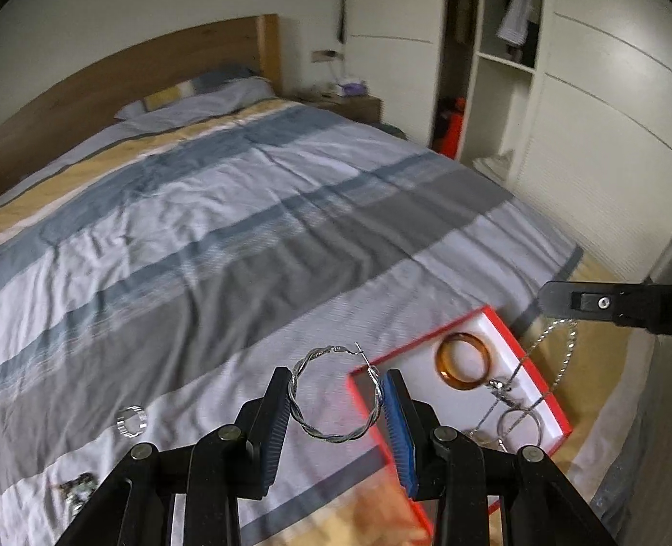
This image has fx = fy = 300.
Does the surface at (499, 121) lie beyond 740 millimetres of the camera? yep
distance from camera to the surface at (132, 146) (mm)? 912 millimetres
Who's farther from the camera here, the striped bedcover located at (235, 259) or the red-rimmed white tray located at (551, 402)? the striped bedcover
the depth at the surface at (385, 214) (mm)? 534 millimetres
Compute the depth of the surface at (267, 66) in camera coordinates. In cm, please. 137.0 centimetres
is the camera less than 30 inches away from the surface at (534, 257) yep
